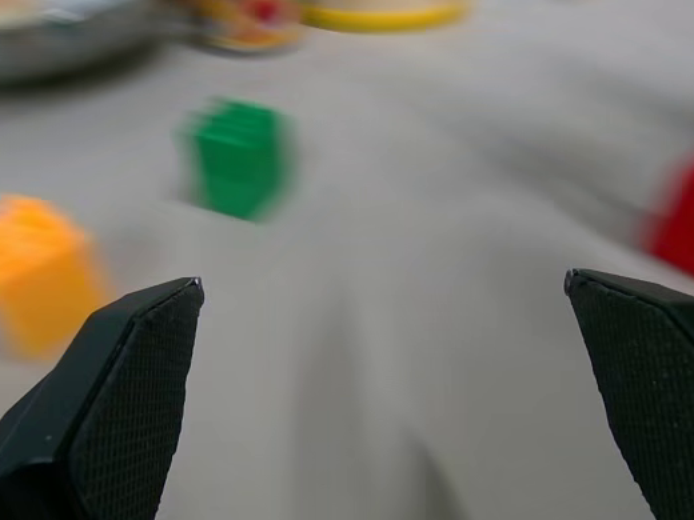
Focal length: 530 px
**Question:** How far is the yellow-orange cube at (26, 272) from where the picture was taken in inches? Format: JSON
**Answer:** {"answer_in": 6.0}

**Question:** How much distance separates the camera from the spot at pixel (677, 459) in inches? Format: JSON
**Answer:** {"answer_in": 2.8}

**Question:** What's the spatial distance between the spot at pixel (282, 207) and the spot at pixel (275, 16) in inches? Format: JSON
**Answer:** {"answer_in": 7.3}

